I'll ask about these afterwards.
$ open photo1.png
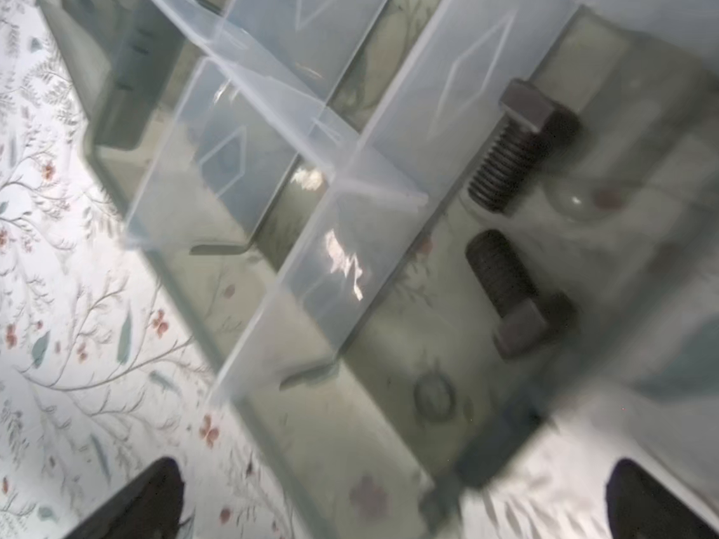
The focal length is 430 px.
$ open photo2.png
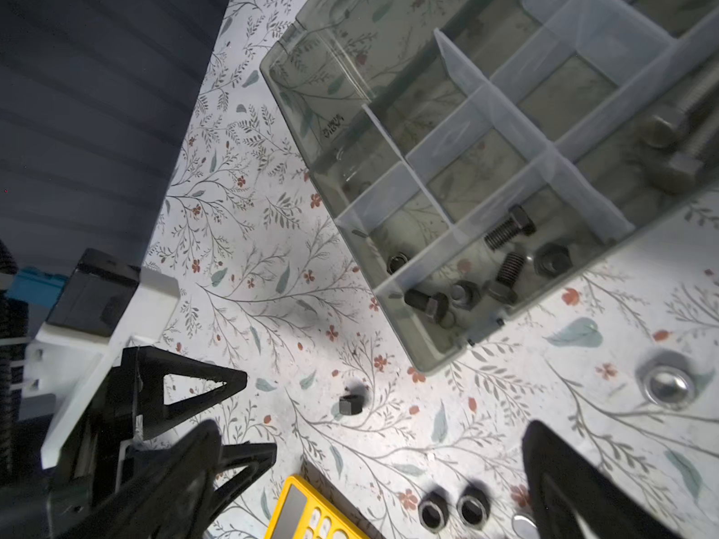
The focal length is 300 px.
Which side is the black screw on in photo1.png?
right
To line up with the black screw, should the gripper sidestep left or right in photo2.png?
right
